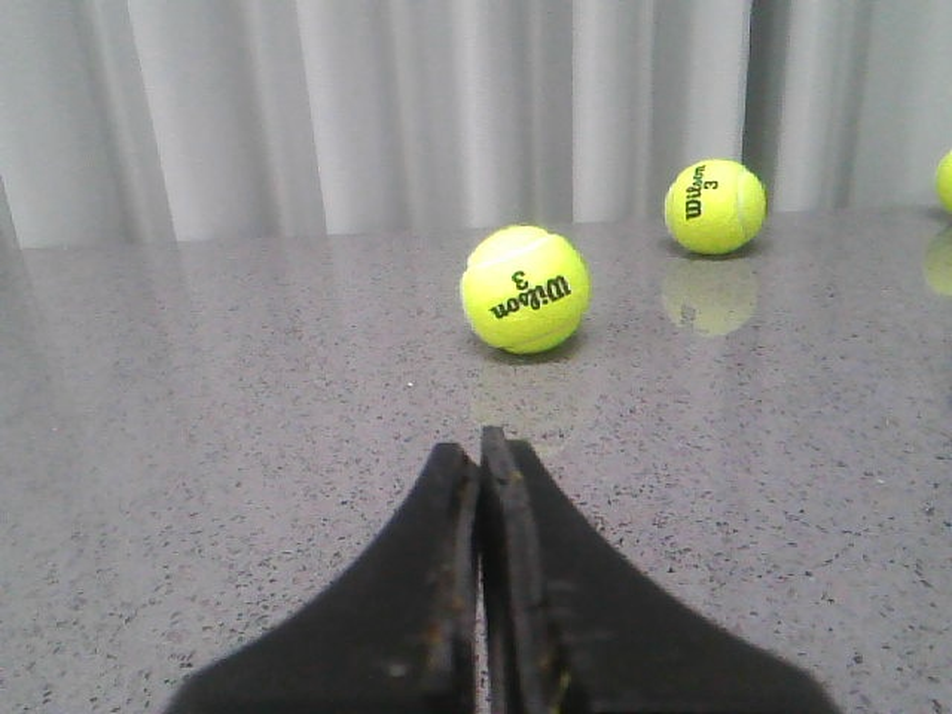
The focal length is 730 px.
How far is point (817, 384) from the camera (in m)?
0.341
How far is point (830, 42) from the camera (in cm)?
58.7
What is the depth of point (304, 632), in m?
0.062
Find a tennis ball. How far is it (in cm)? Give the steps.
Pixel: (524, 286)
Opposite edges: (466, 269), (585, 311)
Span in pixels = √((585 − 466)² + (311 − 269)²) = 126 px
True span ≈ 6.5 cm
Distance = focal length × true span / span in pixels = 730 × 6.5 / 126 = 37.7 cm
